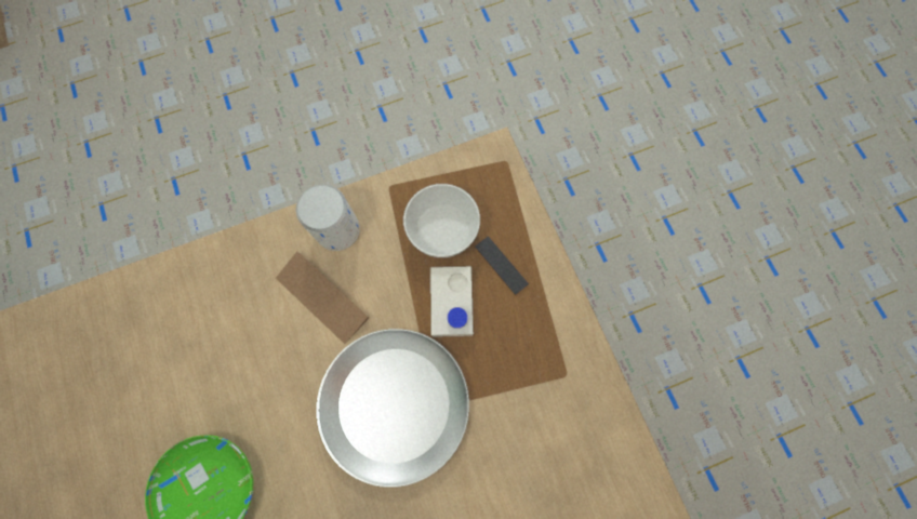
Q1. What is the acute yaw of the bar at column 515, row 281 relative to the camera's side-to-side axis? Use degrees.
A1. 52°

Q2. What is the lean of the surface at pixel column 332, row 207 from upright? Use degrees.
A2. 90°

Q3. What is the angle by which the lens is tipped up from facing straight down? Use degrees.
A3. 15°

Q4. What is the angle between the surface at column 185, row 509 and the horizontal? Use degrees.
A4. 1°

